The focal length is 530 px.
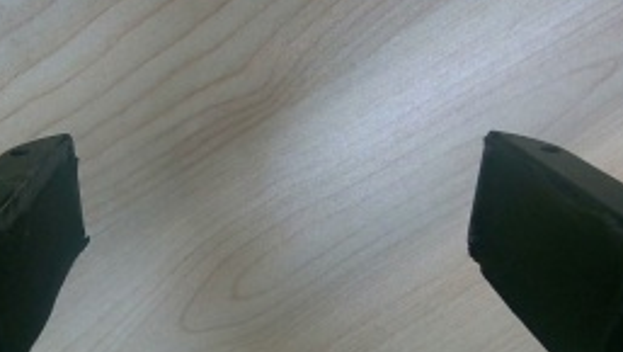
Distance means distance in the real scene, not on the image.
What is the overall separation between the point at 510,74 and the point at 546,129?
0.024 meters

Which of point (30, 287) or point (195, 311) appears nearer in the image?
point (30, 287)

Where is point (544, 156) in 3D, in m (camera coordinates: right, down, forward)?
(0.040, -0.003, 0.097)

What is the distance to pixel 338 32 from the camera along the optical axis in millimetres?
171

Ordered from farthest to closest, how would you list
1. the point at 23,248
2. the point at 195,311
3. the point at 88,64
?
1. the point at 195,311
2. the point at 88,64
3. the point at 23,248

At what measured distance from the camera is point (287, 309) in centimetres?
18.6

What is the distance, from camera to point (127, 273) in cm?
17.2

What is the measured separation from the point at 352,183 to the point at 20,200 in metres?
0.120

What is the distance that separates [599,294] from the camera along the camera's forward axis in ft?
0.264

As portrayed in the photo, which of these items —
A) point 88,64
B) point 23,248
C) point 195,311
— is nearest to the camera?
point 23,248

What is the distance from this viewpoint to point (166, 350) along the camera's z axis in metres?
0.180

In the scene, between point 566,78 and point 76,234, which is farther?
point 566,78

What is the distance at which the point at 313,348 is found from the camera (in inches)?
7.52

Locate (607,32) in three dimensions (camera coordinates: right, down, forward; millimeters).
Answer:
(98, -48, 189)

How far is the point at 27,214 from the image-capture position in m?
0.078

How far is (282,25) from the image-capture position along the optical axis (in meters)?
0.167

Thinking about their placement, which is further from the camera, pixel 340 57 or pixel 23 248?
pixel 340 57

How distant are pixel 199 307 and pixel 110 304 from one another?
3.1 centimetres

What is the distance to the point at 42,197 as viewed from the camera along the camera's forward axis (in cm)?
8.4

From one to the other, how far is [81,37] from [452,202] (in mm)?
135

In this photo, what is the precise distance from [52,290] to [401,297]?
0.134 metres

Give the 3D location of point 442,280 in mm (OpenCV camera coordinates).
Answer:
(46, 37, 195)

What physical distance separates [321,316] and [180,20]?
112 mm
